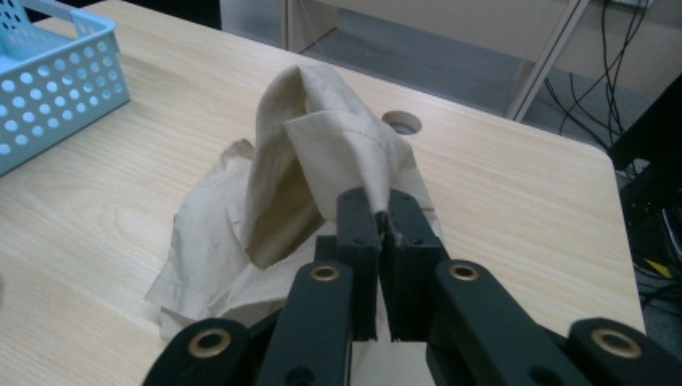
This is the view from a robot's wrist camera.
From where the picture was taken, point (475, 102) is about 1.834 m away.
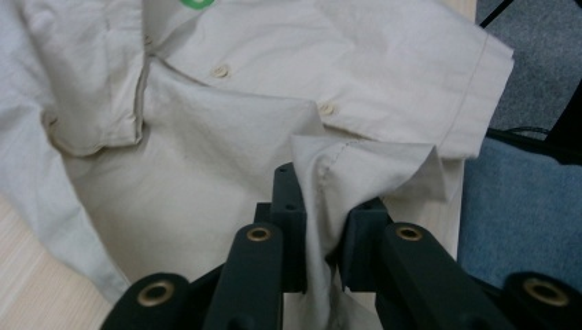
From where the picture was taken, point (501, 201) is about 0.218 m away.
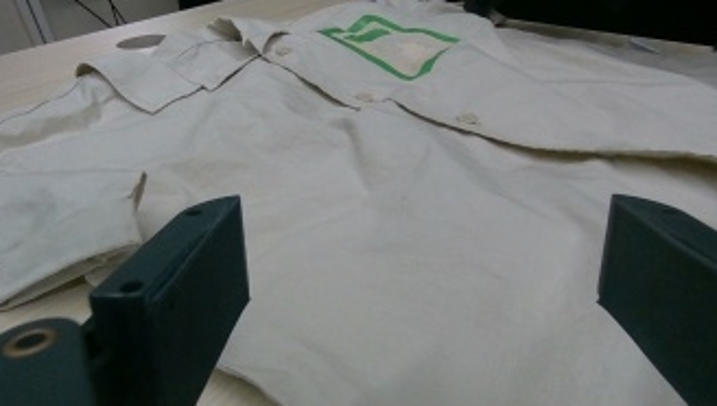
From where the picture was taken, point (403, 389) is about 0.146 m away.
